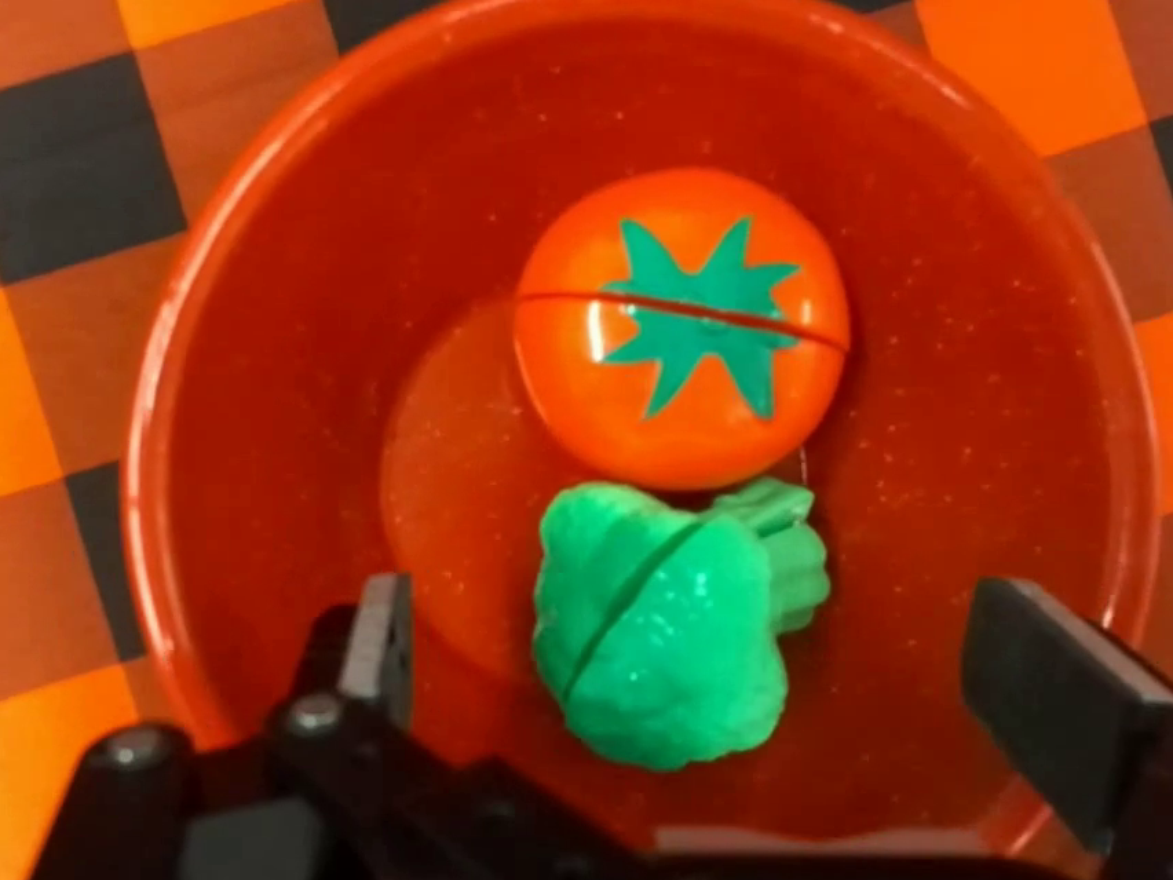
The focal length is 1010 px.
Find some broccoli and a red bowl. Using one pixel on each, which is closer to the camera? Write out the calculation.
Broccoli: at (664, 634), depth ≈ 15.6 cm
Red bowl: at (271, 413), depth ≈ 18.0 cm
Comparison: 15.6 < 18.0
Closer to the camera: broccoli
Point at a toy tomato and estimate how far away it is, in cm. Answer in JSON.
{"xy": [687, 371], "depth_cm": 16.7}
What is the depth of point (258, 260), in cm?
16.3
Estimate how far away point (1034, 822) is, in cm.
15.6
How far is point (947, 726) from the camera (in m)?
0.17
